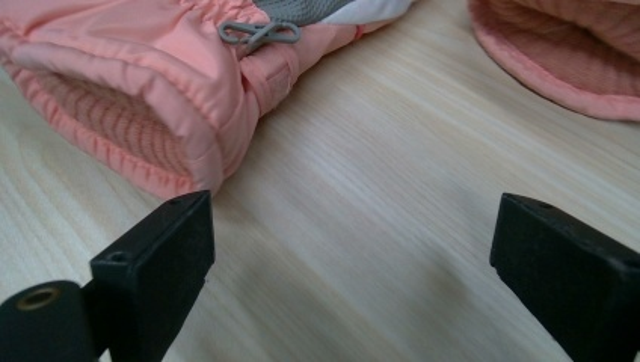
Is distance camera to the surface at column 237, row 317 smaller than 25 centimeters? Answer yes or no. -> Yes.
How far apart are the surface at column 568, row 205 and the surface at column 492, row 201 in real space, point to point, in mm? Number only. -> 29
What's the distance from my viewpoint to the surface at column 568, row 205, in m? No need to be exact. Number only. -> 0.12
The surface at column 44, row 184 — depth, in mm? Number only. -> 123
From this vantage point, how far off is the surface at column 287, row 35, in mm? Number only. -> 114
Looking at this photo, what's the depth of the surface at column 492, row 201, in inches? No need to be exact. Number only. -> 5
